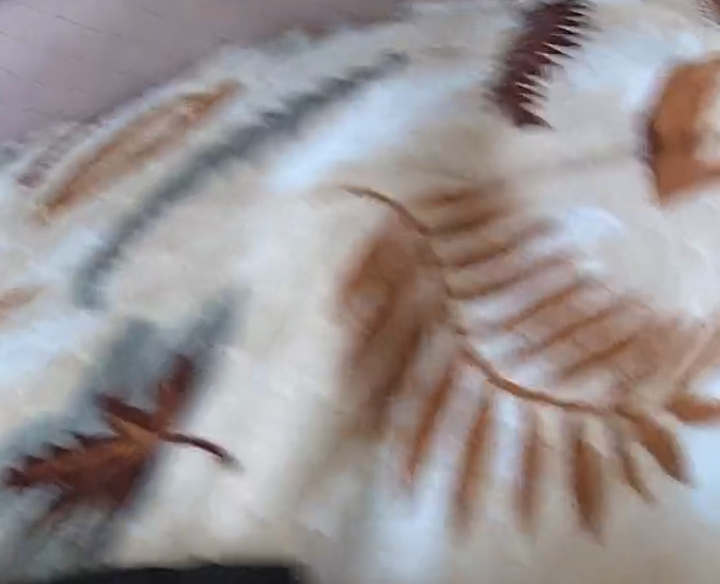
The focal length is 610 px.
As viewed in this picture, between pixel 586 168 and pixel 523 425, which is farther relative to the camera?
pixel 586 168

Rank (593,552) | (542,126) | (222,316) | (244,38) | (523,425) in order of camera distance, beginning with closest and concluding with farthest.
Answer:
(593,552)
(523,425)
(222,316)
(542,126)
(244,38)

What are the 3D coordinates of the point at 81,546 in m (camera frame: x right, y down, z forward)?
(-0.100, 0.082, 0.182)

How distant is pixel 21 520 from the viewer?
20.1 cm

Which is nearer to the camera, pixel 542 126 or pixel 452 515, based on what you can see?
pixel 452 515

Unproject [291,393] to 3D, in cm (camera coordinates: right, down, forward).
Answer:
(-2.1, 3.1, 18.7)

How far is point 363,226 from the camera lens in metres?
0.220

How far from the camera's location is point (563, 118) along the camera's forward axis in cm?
28.0

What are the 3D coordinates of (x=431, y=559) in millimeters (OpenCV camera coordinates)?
(18, 69, 143)

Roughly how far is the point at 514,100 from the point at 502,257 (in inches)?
4.84

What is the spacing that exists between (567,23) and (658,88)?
0.415ft

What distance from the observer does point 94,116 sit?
1.724 ft

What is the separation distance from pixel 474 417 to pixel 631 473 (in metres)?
0.049

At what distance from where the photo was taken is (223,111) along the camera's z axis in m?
0.392

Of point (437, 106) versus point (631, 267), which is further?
point (437, 106)

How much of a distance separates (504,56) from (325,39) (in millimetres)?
167

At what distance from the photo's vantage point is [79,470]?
20.8cm

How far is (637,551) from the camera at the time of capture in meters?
0.128

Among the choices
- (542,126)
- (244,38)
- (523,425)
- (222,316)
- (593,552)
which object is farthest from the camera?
(244,38)

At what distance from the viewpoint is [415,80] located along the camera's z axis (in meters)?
0.326

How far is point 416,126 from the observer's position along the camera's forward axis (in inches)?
10.60

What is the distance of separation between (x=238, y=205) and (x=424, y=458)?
17.0 cm

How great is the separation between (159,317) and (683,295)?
0.206 m
